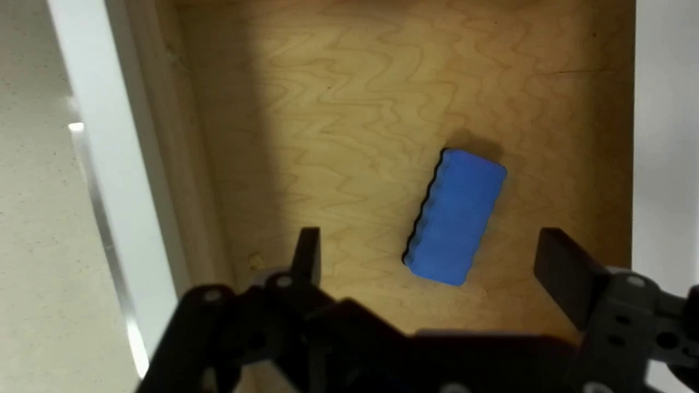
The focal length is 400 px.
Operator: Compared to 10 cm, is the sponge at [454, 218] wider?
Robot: No
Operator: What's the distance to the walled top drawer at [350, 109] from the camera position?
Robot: I'd estimate 31.1 cm.
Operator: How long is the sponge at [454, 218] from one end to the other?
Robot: close to 10.7 cm
